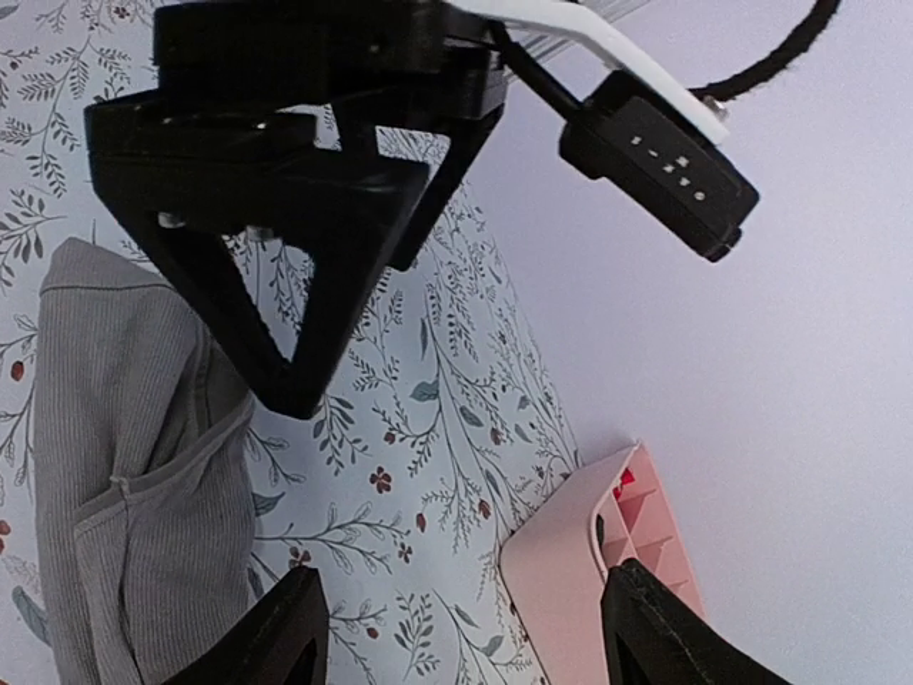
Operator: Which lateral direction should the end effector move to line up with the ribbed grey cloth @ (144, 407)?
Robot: left
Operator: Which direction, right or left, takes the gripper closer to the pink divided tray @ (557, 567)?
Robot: right
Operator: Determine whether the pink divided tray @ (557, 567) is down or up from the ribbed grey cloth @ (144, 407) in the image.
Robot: down
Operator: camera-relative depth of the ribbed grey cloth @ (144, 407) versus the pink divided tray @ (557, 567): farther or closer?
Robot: closer
